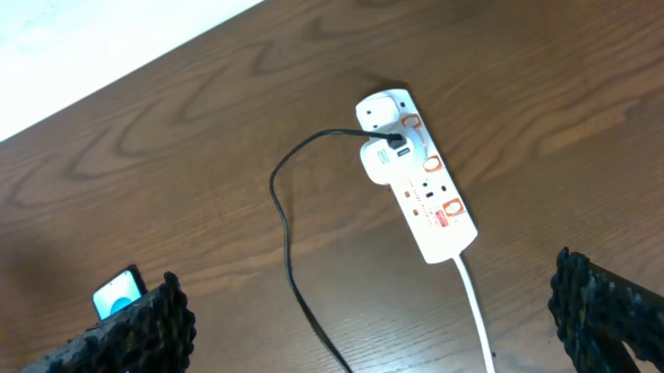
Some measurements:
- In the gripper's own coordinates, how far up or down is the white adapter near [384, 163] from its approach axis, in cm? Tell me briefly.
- It's 8.9 cm down in the gripper's frame.
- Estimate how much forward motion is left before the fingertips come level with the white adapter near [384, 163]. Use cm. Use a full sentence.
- Along the gripper's pointing direction, the white adapter near [384, 163] lies ahead of the fingertips by 29.0 cm.
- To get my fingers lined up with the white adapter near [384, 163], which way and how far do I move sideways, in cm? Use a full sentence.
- The left/right gap between the gripper fingers and the white adapter near [384, 163] measures 2.5 cm right.
